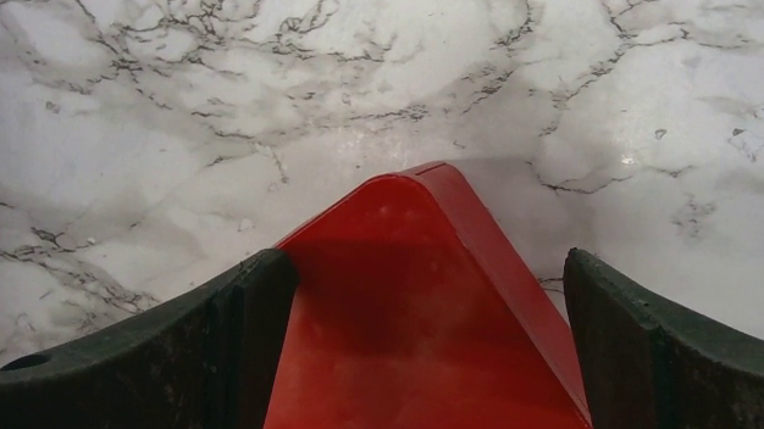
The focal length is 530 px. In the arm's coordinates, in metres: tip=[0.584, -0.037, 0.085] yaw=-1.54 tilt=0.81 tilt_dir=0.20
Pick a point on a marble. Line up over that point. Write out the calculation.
Marble: at (669, 60)
Where the gripper would land: (426, 259)
Offset right in the picture ≈ 0.077 m
Offset up in the picture ≈ 0.062 m
Picture right, in the arm's axes = (cos(yaw), sin(yaw)) = (cos(-1.54), sin(-1.54)) = (0.031, -1.000)
Picture up, in the arm's axes = (-sin(yaw), cos(yaw)) = (1.000, 0.031)
Move = offset right × picture right + offset up × picture up = 0.077 × (0.031, -1.000) + 0.062 × (1.000, 0.031) = (0.064, -0.075) m
Goal = tip + move = (0.584, -0.037) + (0.064, -0.075) = (0.648, -0.112) m
Distance to move = √(0.064² + (-0.075)²) = 0.099 m
Lined up already (within 0.02 m)? 0.099 ≥ 0.02, so no
